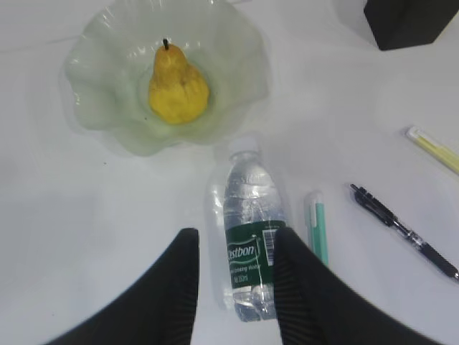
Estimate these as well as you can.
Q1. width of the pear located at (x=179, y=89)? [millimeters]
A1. 69mm

